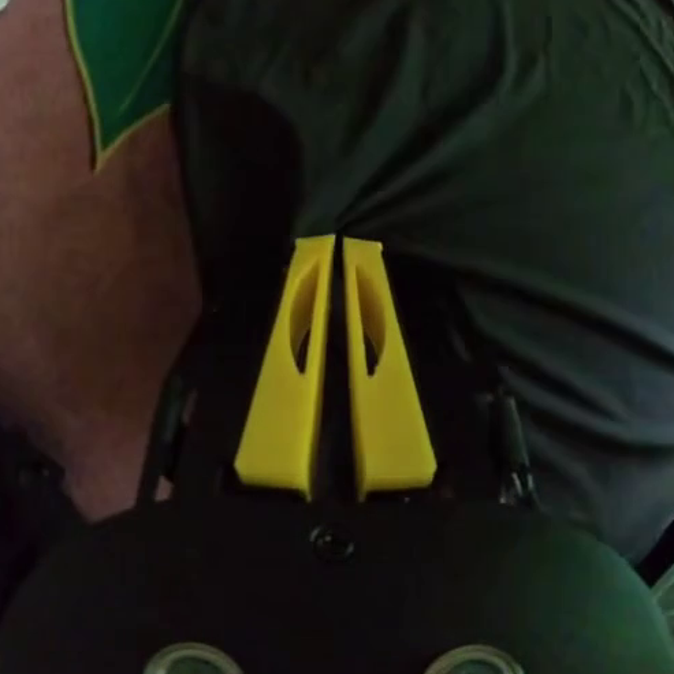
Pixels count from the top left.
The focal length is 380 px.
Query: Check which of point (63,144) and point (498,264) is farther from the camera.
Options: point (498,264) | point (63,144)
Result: point (498,264)
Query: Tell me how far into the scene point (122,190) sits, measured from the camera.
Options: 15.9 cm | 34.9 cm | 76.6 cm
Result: 15.9 cm
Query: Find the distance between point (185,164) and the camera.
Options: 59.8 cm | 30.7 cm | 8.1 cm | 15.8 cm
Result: 15.8 cm
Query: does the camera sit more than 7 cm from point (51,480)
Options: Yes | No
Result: Yes
